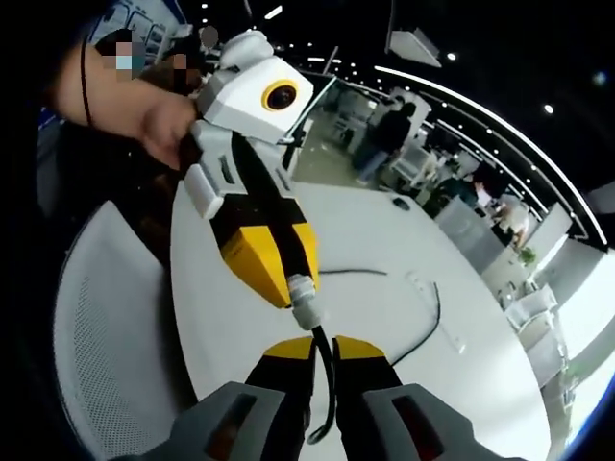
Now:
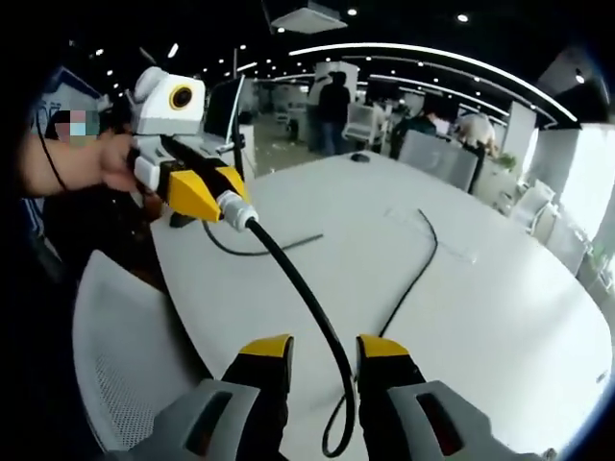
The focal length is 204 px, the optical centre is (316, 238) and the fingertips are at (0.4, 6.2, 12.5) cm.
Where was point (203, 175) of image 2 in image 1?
[277, 235]
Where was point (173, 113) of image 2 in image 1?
[261, 112]
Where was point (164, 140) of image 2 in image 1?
[236, 143]
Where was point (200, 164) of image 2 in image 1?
[275, 209]
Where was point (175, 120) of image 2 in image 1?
[259, 121]
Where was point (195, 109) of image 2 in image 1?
[289, 116]
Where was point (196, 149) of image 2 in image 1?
[272, 174]
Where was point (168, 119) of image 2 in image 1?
[252, 117]
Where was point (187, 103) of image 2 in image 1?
[284, 107]
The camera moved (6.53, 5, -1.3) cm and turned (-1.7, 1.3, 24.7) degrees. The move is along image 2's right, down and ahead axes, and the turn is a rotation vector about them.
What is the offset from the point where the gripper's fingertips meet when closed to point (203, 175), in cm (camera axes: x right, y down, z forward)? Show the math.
Match in image 1: (277, 235)
Lens distortion: too large to triangulate
Depth ≈ 14.5 cm
Right of the camera ≈ -9.5 cm
Down from the camera ≈ -5.3 cm
From the fingertips = (right, down, depth) - fingertips = (-9.5, -5.3, 14.5) - (0.4, 6.2, 12.5) = (-9.9, -11.5, 2.0) cm
Between the fingers? no
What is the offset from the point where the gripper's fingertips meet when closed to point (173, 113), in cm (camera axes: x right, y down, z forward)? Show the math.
Match in image 1: (261, 112)
Lens distortion: too large to triangulate
Depth ≈ 13.4 cm
Right of the camera ≈ -14.2 cm
Down from the camera ≈ -12.4 cm
From the fingertips = (right, down, depth) - fingertips = (-14.2, -12.4, 13.4) - (0.4, 6.2, 12.5) = (-14.6, -18.6, 0.9) cm
Between the fingers? no
